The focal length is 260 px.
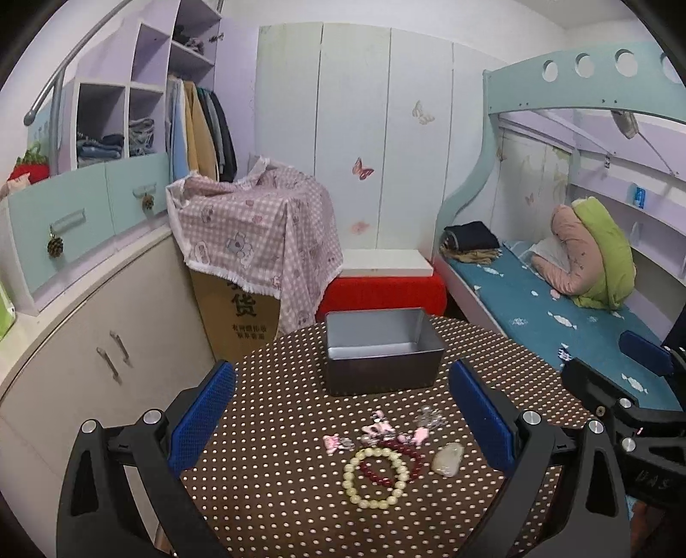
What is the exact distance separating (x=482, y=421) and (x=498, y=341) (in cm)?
39.5

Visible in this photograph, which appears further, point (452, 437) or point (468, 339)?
point (468, 339)

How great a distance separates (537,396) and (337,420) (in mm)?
289

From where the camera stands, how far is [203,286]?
0.944 m

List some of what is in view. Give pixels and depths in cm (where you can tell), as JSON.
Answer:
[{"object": "red bench", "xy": [382, 290], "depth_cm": 140.5}, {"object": "grey metal box", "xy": [382, 351]}, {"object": "round polka-dot table", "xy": [275, 386], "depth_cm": 32.7}, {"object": "cream bead bracelet", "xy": [376, 477]}, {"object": "pink checked cloth", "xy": [253, 232], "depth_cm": 80.7}, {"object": "dark red bead bracelet", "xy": [407, 462]}]

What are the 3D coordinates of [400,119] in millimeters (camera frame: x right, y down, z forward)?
(327, -972, 1294)

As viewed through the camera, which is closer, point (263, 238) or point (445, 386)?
point (445, 386)

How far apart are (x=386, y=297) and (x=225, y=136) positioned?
123.2 cm

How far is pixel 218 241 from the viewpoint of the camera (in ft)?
2.733

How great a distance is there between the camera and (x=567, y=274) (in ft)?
3.526

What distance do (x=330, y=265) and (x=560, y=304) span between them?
123.4 centimetres

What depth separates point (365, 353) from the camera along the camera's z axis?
1.267 ft

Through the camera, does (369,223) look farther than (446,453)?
Yes

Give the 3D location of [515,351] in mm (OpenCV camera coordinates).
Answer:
(293, 109, 378)

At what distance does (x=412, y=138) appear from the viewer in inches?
53.09

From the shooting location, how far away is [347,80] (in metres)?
1.171

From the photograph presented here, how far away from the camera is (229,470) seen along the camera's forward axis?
0.213 metres

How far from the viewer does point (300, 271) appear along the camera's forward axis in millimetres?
857
